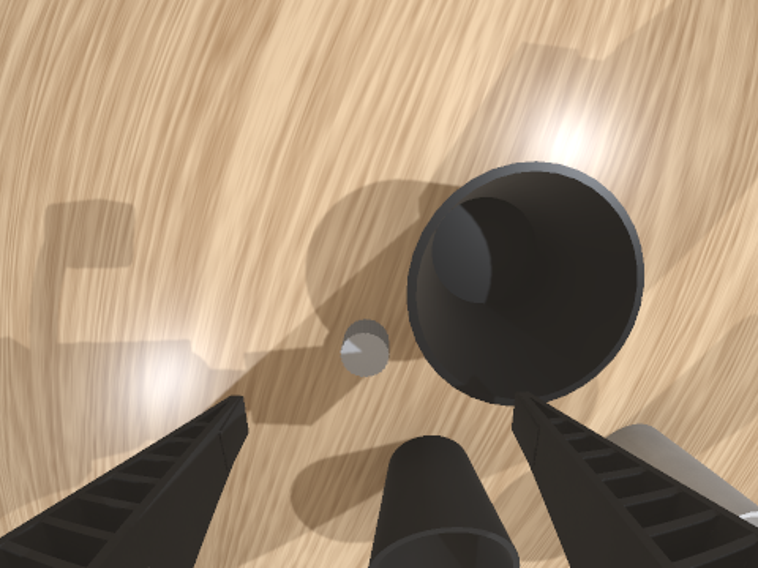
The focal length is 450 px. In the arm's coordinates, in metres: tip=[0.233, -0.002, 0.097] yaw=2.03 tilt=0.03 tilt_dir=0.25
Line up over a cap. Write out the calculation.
Cap: at (365, 347)
Spot straight below the gripper: (381, 320)
Offset right in the picture ≈ -0.007 m
Offset up in the picture ≈ -0.007 m
Picture right, in the arm's axes = (cos(yaw), sin(yaw)) = (cos(2.03), sin(2.03)) = (-0.443, 0.896)
Picture up, in the arm's axes = (-sin(yaw), cos(yaw)) = (-0.896, -0.443)
Move = offset right * picture right + offset up * picture up = -0.007 * (-0.443, 0.896) + (-0.007) * (-0.896, -0.443) = (0.009, -0.003) m
New position = tip + move = (0.233, -0.002) + (0.009, -0.003) = (0.242, -0.005) m
Distance to move = sqrt(0.009^2 + (-0.003)^2) = 0.009 m
Lined up before moving (within 0.02 m)? 0.009 < 0.02, so yes
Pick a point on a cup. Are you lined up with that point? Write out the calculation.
Cup: at (433, 505)
Spot straight below the gripper: (381, 320)
Offset right in the picture ≈ 0.021 m
Offset up in the picture ≈ -0.061 m
Picture right, in the arm's axes = (cos(yaw), sin(yaw)) = (cos(2.03), sin(2.03)) = (-0.443, 0.896)
Picture up, in the arm's axes = (-sin(yaw), cos(yaw)) = (-0.896, -0.443)
Move = offset right * picture right + offset up * picture up = 0.021 * (-0.443, 0.896) + (-0.061) * (-0.896, -0.443) = (0.045, 0.046) m
New position = tip + move = (0.233, -0.002) + (0.045, 0.046) = (0.278, 0.044) m
Distance to move = sqrt(0.045^2 + 0.046^2) = 0.064 m
Lined up (within 0.02 m)? 0.064 >= 0.02, so no
